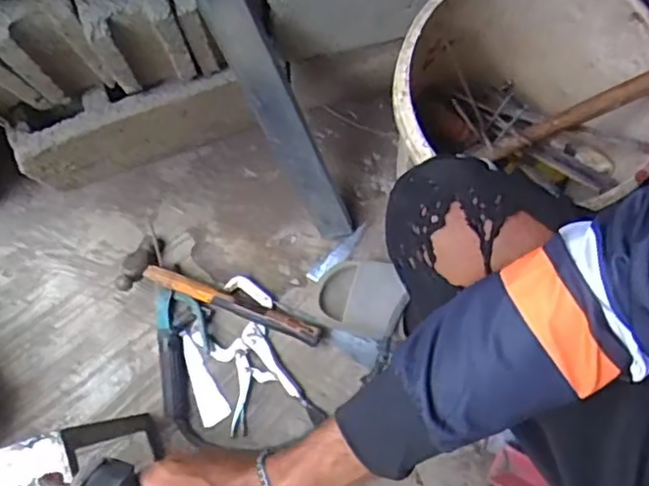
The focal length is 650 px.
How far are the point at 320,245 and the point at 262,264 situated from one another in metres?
0.098

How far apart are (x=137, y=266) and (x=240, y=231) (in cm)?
17.1

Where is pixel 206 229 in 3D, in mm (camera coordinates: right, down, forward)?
(-193, -22, 1054)

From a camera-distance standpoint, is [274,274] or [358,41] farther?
[274,274]

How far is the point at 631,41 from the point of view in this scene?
769 millimetres

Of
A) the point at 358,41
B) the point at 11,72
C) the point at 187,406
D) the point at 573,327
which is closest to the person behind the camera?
the point at 573,327

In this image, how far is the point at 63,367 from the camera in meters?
1.004

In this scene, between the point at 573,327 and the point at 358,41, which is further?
the point at 358,41

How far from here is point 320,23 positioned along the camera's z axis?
2.636 ft

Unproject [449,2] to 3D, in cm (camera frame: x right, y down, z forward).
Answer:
(14.8, -28.5, 76.4)

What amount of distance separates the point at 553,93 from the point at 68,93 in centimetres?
68.9

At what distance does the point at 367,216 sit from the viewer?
3.465 ft

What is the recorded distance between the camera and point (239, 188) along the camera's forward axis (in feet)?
3.492

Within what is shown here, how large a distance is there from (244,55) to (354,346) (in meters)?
0.477

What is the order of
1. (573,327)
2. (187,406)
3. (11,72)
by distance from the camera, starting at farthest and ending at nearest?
(187,406)
(11,72)
(573,327)

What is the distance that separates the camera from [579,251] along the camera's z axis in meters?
0.378

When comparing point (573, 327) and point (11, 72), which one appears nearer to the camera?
point (573, 327)

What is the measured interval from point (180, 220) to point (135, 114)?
0.713 feet

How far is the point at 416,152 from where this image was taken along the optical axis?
710 millimetres

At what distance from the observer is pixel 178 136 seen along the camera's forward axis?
1.009 m

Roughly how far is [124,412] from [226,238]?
12.18 inches

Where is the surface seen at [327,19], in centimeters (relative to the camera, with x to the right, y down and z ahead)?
(0.4, -27.7, 79.9)

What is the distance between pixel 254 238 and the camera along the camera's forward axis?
3.431 feet
